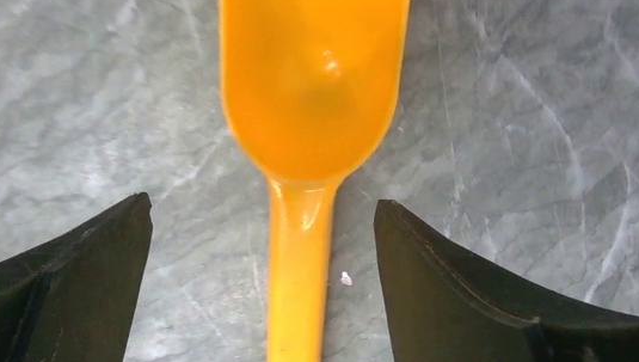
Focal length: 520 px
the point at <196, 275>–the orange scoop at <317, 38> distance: 5 in.
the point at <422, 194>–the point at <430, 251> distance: 5 in.
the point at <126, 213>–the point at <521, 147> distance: 6 in.
